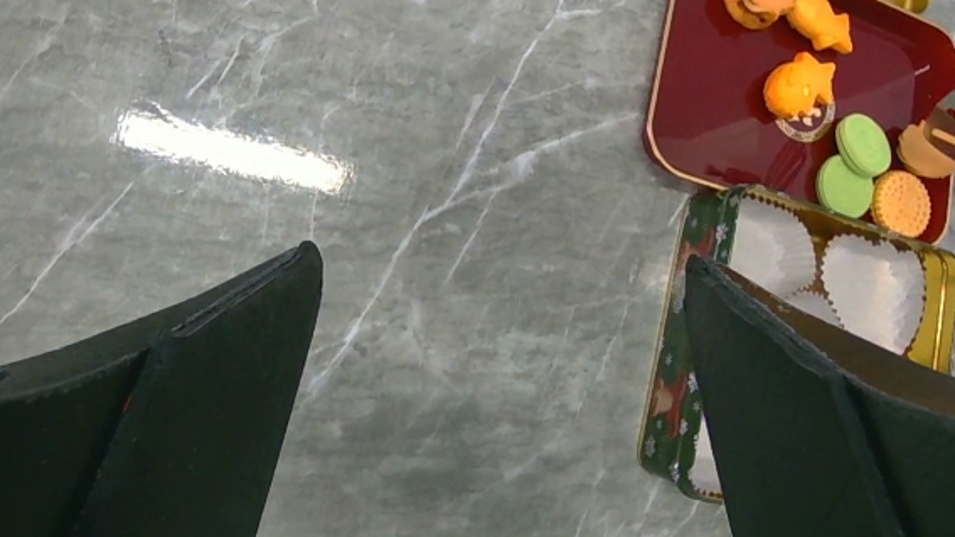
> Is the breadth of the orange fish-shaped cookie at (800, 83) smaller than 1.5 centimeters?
No
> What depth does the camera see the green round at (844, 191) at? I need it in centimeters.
43.7 centimeters
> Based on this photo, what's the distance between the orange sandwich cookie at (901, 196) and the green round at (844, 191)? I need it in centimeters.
4.7 centimeters
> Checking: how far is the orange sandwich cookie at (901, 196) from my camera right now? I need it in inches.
17.7 inches
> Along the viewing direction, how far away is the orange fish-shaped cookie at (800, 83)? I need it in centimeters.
42.4 centimeters
